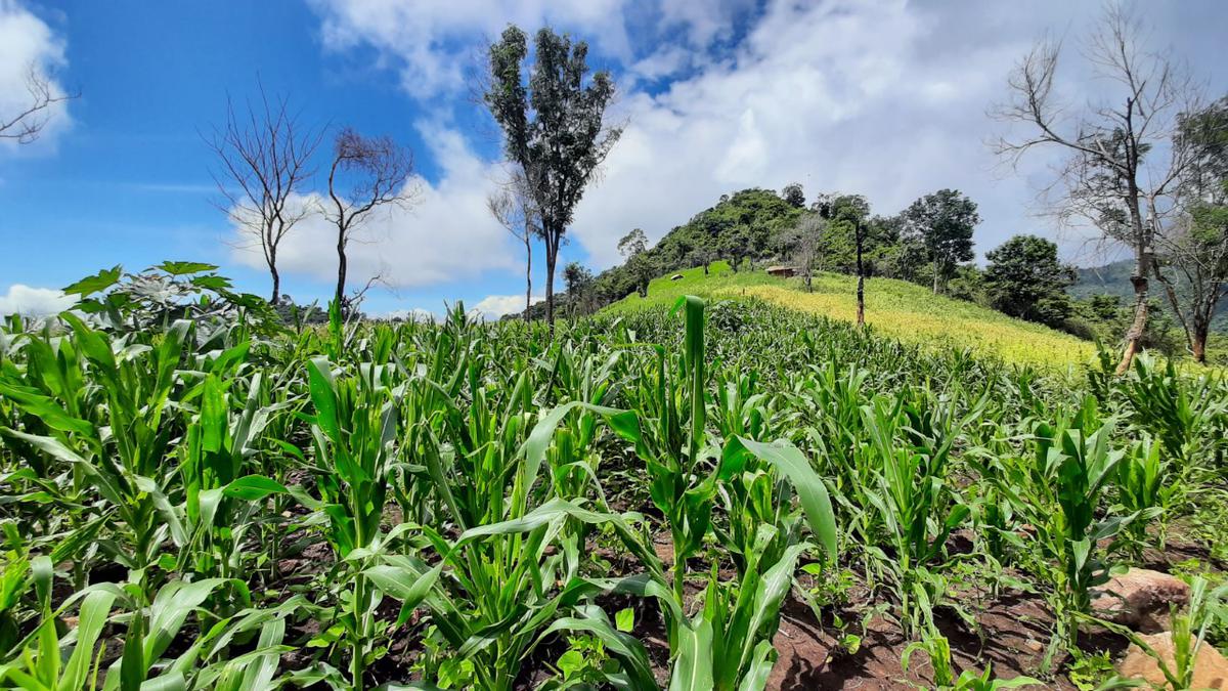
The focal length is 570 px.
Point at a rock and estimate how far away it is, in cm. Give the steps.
Pixel: (1140, 599)
Edge pixels: (1092, 605), (1189, 593)
Span in pixels = sqrt((1189 - 1092)^2 + (605 - 593)^2) = 98 px
Physical span: about 30.0 cm
Distance = focal length * physical span / span in pixels = 570 * 30.0 / 98 = 174.5 cm
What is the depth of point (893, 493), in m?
1.74
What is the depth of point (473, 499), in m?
1.59
